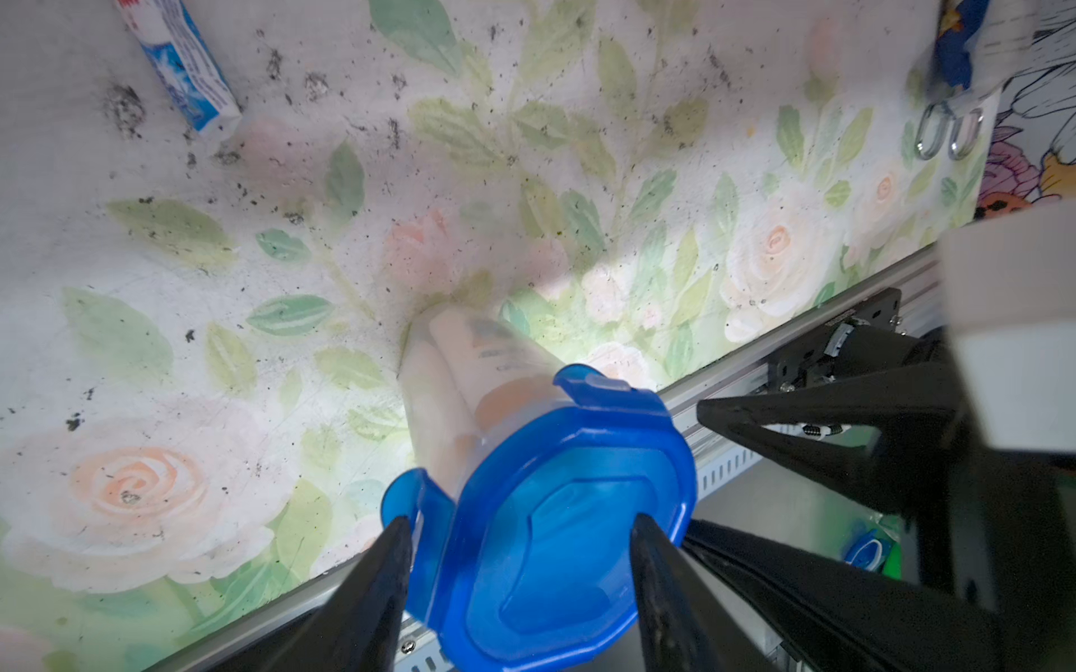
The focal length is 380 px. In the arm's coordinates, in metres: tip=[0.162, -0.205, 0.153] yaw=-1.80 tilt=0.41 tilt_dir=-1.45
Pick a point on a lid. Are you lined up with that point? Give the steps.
Lid: pixel (559, 523)
Spot straight below the gripper: (518, 521)
Error right in the picture ~ 0.013 m
Error up in the picture ~ -0.006 m
Picture right, in the arm's axes = (cos(yaw), sin(yaw)) = (cos(-1.80), sin(-1.80)) = (-0.227, -0.974)
Picture up, in the arm's axes = (-sin(yaw), cos(yaw)) = (0.974, -0.227)
Move = error right * picture right + error up * picture up = 0.013 * (-0.227, -0.974) + (-0.006) * (0.974, -0.227) = (-0.009, -0.011) m
New position = tip + move = (0.162, -0.205) + (-0.009, -0.011) = (0.153, -0.216) m
Distance to move = sqrt((-0.009)**2 + (-0.011)**2) = 0.014 m
Lined up (within 0.02 m)? 0.014 < 0.02, so yes
